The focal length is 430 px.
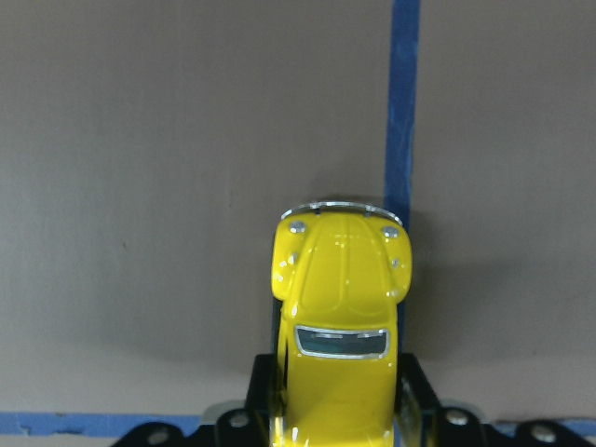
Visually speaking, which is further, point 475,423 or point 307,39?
point 307,39

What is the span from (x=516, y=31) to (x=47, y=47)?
168 mm

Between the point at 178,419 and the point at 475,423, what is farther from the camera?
the point at 178,419

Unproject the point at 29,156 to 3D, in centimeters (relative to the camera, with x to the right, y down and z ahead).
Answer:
(-10.0, -2.5, 15.9)

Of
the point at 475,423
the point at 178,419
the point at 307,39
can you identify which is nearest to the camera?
the point at 475,423

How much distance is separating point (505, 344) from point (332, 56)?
0.13 m

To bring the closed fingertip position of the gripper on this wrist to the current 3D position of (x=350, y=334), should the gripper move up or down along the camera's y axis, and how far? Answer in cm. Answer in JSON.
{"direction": "up", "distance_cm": 2.2}

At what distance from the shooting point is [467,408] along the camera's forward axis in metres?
0.12

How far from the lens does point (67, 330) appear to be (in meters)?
0.17

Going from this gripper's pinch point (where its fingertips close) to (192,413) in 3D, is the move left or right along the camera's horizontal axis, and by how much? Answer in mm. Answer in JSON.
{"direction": "left", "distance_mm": 56}

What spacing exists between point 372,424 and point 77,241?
0.408 feet

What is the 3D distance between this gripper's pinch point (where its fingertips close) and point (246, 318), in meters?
0.04

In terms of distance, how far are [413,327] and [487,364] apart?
0.112ft

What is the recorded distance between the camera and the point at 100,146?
0.16m

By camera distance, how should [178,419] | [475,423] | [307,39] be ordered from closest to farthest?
[475,423] < [307,39] < [178,419]

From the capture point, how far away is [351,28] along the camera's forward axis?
15.3 cm

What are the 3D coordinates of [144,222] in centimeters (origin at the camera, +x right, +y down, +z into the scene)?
(-5.9, -0.1, 16.3)

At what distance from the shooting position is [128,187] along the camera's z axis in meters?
0.16

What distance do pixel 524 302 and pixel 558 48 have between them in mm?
95

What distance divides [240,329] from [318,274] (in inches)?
1.87

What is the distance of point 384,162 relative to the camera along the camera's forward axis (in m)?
0.16

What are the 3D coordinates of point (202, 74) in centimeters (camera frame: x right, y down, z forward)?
(-3.5, -5.4, 15.5)

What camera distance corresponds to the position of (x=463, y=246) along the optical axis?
0.543ft

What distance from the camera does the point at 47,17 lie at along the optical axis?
15.2 cm

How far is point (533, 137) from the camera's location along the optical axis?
160 mm

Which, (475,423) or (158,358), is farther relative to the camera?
(158,358)

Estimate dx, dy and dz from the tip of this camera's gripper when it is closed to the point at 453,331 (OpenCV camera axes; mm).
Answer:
(48, -15, 10)
